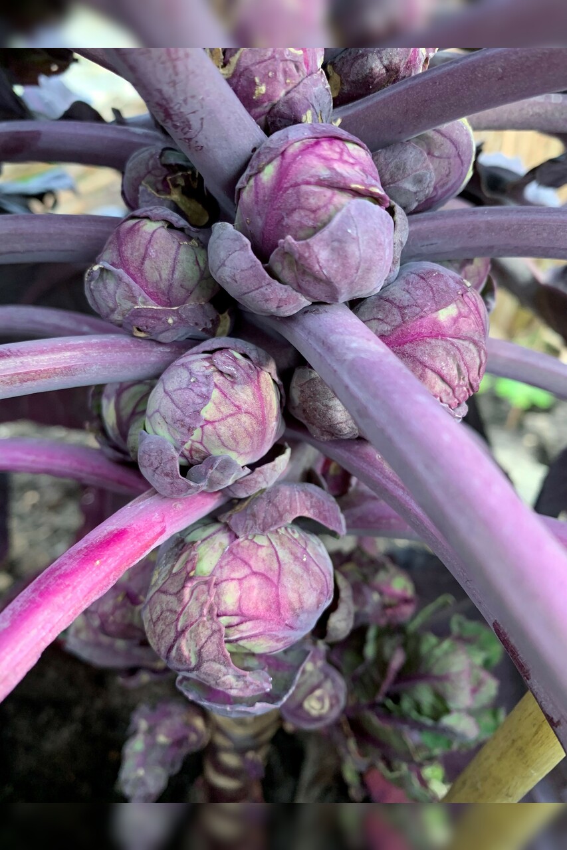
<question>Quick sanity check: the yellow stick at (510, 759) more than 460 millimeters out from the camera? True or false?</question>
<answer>false</answer>
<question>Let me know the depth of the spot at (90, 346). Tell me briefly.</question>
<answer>Its depth is about 183 millimeters.</answer>
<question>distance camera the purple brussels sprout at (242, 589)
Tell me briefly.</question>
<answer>Looks like 190 millimeters.</answer>
